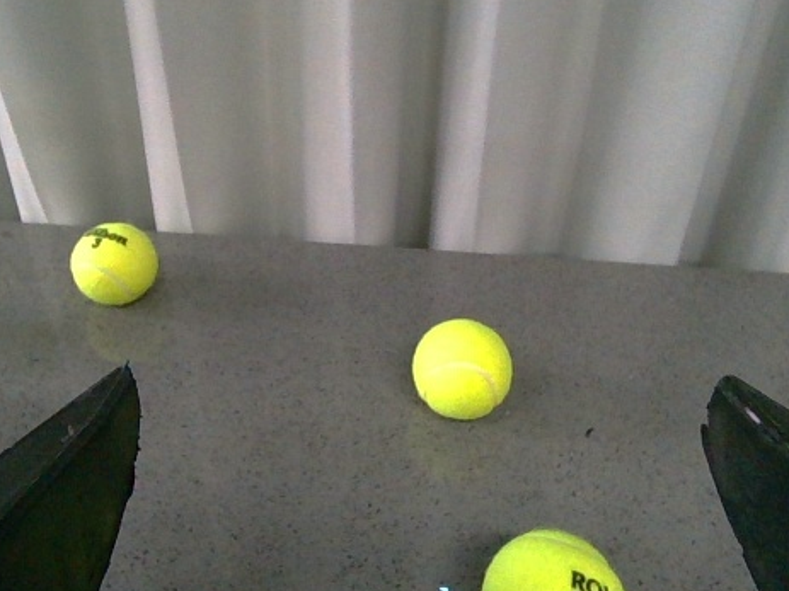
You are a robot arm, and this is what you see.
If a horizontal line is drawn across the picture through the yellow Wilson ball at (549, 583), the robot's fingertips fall above it.
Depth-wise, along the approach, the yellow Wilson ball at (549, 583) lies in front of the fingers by 4.1in.
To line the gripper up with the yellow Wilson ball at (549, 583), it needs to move 3.0in to the right.
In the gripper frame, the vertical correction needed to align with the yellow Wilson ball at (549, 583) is 8.3in down.
